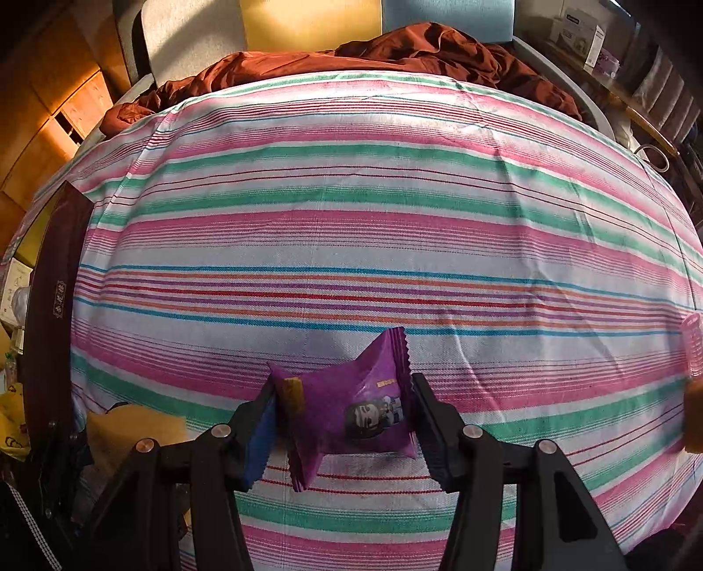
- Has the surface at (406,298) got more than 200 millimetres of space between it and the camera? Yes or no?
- No
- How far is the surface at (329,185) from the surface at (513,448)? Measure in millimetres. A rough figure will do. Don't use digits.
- One hundred sixty-six millimetres
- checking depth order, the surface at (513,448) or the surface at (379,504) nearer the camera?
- The surface at (513,448)
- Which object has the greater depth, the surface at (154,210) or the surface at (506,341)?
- The surface at (154,210)
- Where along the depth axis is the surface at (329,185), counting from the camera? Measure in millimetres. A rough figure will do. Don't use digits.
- One hundred fifty-eight millimetres
